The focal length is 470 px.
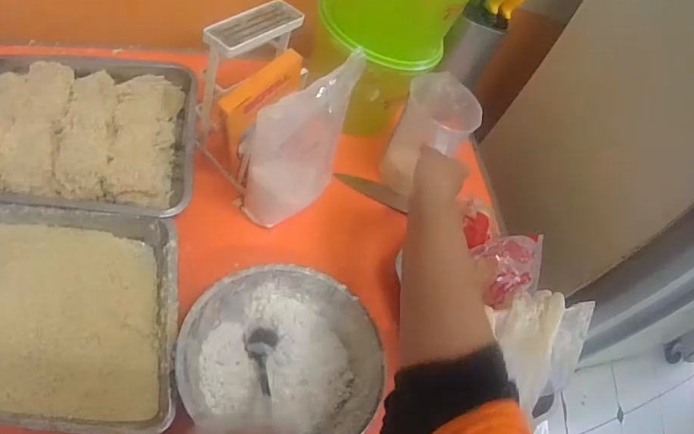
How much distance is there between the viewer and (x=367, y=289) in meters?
0.668

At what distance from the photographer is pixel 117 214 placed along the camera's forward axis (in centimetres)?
53.0

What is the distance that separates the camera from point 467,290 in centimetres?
42.7

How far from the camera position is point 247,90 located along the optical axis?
516mm

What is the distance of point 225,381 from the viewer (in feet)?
1.665

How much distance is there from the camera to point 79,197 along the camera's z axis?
53.0cm

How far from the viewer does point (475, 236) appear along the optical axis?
0.617 m

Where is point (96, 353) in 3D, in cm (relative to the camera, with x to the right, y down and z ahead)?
(-26.7, 16.1, 45.2)

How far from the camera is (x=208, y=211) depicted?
0.639m

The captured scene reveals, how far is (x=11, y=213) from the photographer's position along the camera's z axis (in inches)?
18.76

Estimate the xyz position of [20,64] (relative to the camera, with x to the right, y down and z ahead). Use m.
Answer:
(-0.513, -0.242, 0.583)

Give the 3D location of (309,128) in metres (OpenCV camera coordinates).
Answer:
(-0.040, -0.098, 0.512)

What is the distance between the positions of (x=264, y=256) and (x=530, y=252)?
371 millimetres
